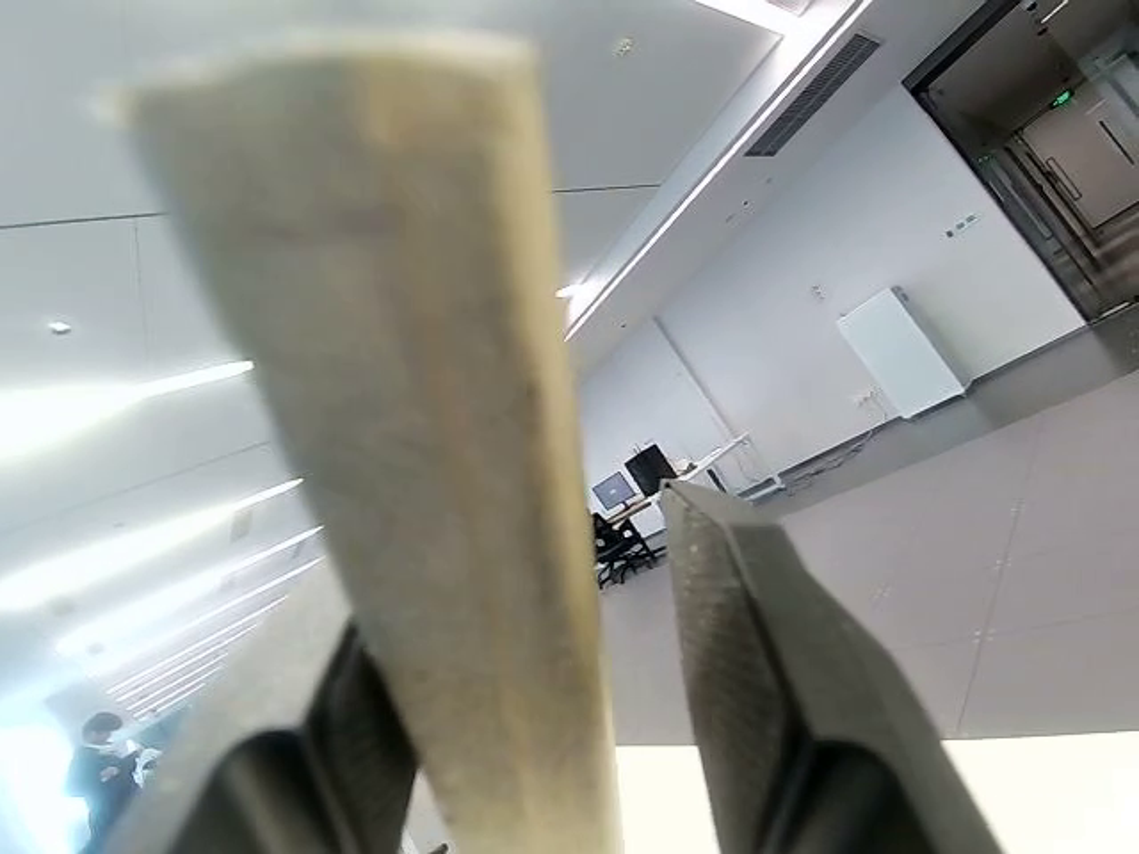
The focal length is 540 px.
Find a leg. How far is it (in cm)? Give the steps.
Position in the image: (410, 447)
Opposite edges: (321, 38), (397, 712)
Apparent size = √((397 - 321)² + (712 - 38)²) = 678 px
Real size ≈ 6.9 cm
Depth = focal length · real size / apparent size = 540 · 6.9 / 678 = 5.5 cm
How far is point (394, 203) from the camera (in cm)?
4.5
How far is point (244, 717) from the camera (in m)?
0.057
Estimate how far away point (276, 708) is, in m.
0.058
